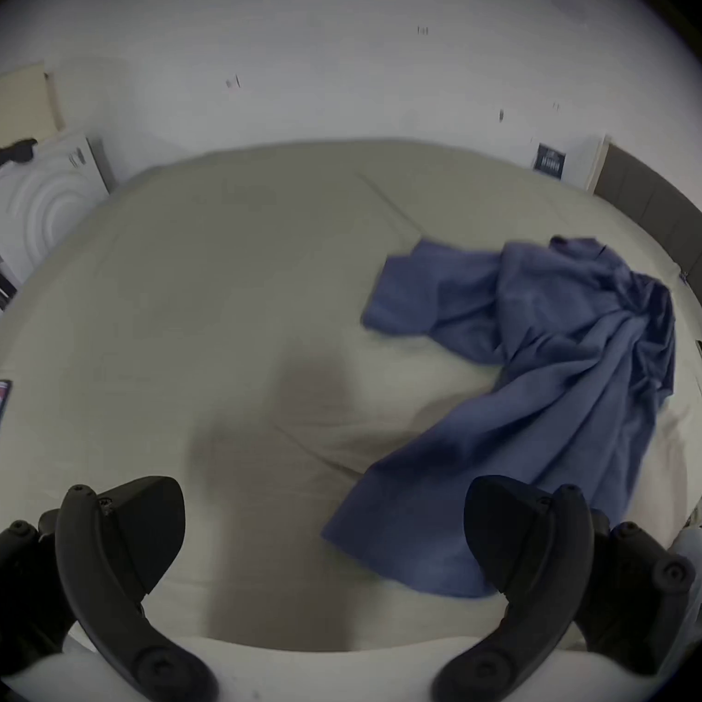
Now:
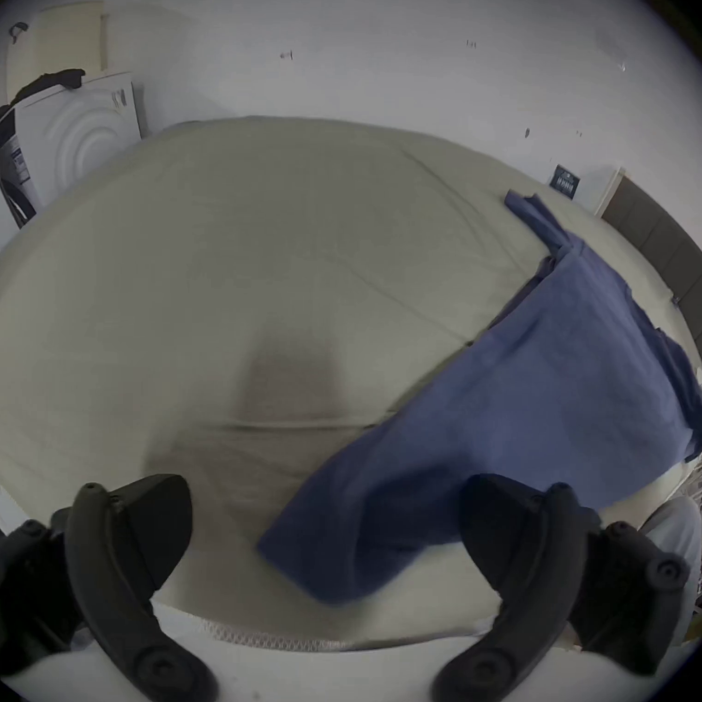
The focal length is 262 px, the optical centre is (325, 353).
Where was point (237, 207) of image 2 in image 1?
[167, 315]
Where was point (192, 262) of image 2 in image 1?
[128, 405]
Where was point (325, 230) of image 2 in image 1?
[251, 337]
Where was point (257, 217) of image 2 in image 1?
[184, 329]
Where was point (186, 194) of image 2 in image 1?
[127, 295]
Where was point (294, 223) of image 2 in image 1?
[220, 332]
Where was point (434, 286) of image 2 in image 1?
[380, 401]
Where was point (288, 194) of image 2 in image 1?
[219, 282]
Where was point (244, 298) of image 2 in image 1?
[170, 454]
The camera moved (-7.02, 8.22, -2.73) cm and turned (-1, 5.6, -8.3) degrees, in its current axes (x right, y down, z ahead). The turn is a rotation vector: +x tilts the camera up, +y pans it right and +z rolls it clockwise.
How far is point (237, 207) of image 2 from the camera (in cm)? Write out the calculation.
Match in image 1: (167, 315)
Lens distortion: too large to triangulate
Depth: about 22.2 cm
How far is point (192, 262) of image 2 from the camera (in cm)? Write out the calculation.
Match in image 1: (128, 405)
Lens distortion: too large to triangulate
Depth: about 17.5 cm
